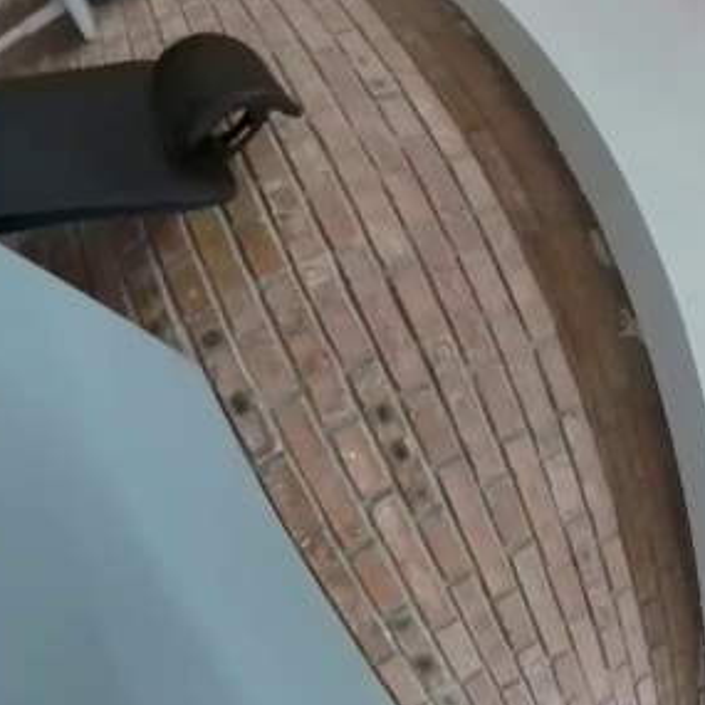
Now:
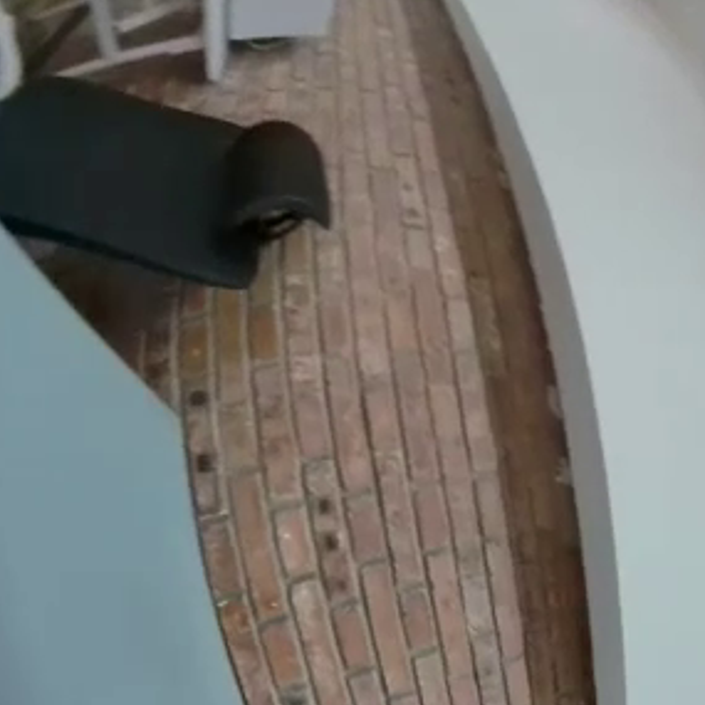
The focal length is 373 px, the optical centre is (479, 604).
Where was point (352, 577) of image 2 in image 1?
[431, 483]
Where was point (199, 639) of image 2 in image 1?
[293, 586]
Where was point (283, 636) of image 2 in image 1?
[375, 562]
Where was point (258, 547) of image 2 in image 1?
[325, 476]
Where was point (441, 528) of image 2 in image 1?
[511, 409]
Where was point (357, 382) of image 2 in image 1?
[380, 270]
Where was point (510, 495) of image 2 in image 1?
[577, 360]
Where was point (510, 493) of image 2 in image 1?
[576, 357]
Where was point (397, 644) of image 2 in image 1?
[491, 543]
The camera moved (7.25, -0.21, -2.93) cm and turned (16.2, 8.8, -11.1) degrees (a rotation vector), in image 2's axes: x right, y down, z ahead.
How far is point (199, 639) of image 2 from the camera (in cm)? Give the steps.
In image 1: (293, 586)
Lens distortion: too large to triangulate
Depth by eye ~ 44.9 cm
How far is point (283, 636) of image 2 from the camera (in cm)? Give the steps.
In image 1: (375, 562)
Lens distortion: too large to triangulate
Depth by eye ~ 57.3 cm
